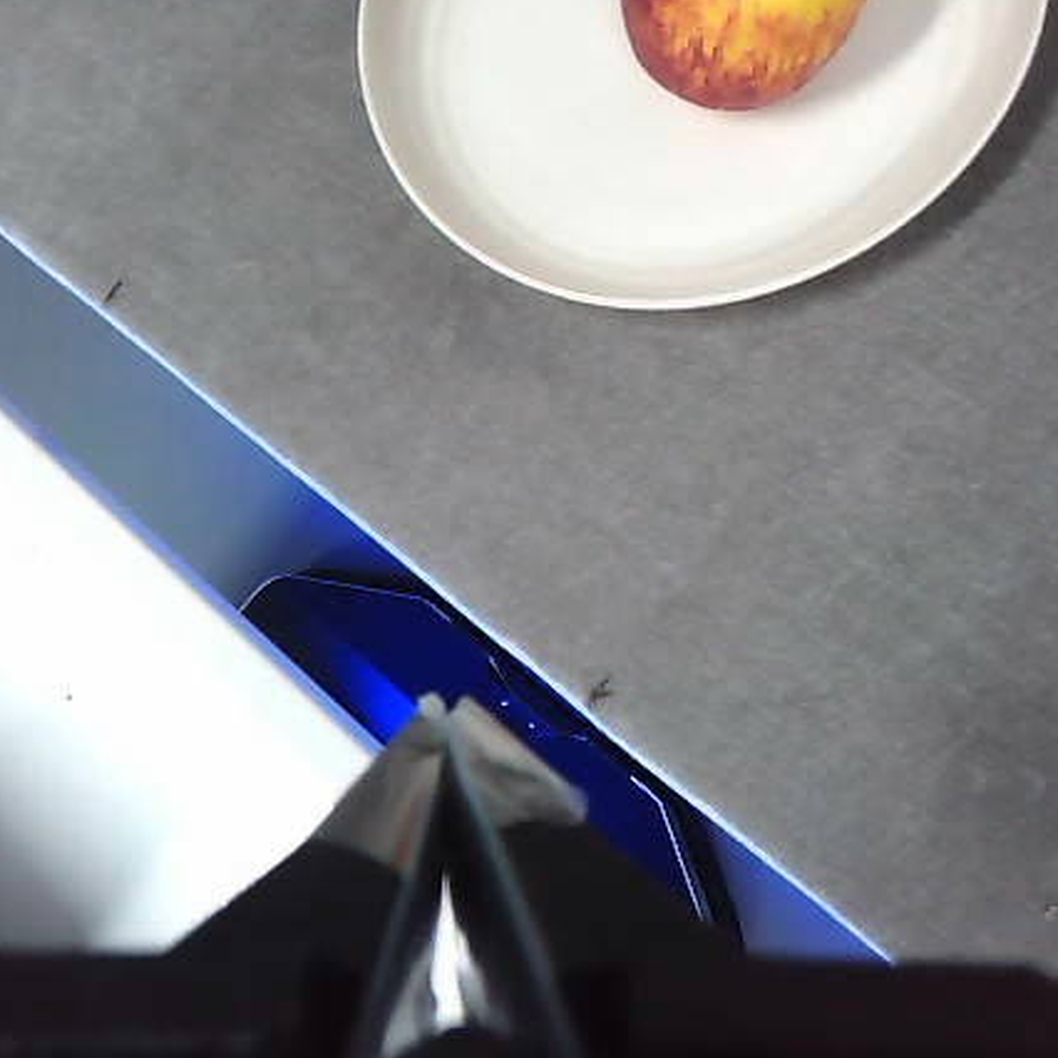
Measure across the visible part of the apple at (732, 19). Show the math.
Real size ≈ 6.3 cm
Edge pixels: (624, 19), (855, 19)
Size in pixels = 855 − 624 = 231 px
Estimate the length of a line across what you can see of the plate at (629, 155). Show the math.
Real size ≈ 18.8 cm
Edge pixels: (368, 119), (1002, 119)
Size in pixels = 1002 − 368 = 634 px
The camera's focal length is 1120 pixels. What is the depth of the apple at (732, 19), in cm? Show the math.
Depth = focal length × real size ÷ size in pixels = 1120 × 6.3 ÷ 231 = 30.5 cm
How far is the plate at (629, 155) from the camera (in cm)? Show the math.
Depth = focal length × real size ÷ size in pixels = 1120 × 18.8 ÷ 634 = 33.2 cm
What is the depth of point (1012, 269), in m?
0.324
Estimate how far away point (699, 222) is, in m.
0.348
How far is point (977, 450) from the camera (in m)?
0.317
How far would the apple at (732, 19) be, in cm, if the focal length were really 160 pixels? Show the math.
Depth = focal length × real size ÷ size in pixels = 160 × 6.3 ÷ 231 = 4.4 cm
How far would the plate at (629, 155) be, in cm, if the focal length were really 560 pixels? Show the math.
Depth = focal length × real size ÷ size in pixels = 560 × 18.8 ÷ 634 = 16.6 cm
